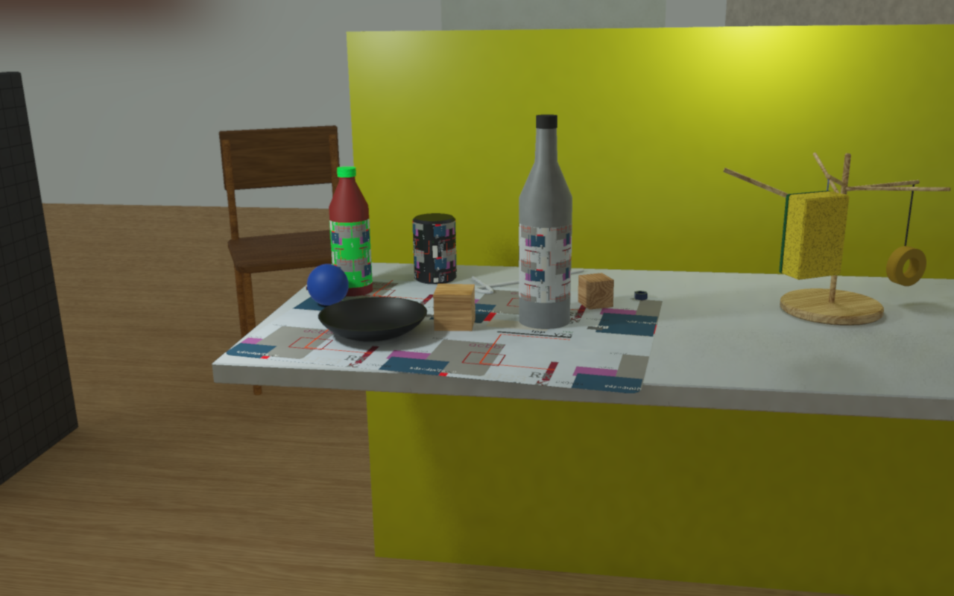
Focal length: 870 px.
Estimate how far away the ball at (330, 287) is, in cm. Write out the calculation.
Actual size ≈ 6.3 cm
Edges: (313, 270), (342, 299)
Size in the image = √((342 - 313)² + (299 - 270)²) = 41 px
Distance = focal length × actual size / size in the image = 870 × 6.3 / 41 = 133.7 cm
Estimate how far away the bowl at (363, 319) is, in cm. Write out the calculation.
Actual size ≈ 14.9 cm
Edges: (321, 322), (426, 315)
Size in the image = √((426 - 321)² + (322 - 315)²) = 105 px
Distance = focal length × actual size / size in the image = 870 × 14.9 / 105 = 123.5 cm
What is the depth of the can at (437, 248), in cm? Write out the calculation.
Actual size ≈ 7.1 cm
Edges: (413, 249), (455, 248)
Size in the image = √((455 - 413)² + (249 - 248)²) = 42 px
Distance = focal length × actual size / size in the image = 870 × 7.1 / 42 = 147.1 cm
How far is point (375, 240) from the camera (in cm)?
182.7
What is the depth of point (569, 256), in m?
1.25
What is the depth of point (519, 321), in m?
1.29
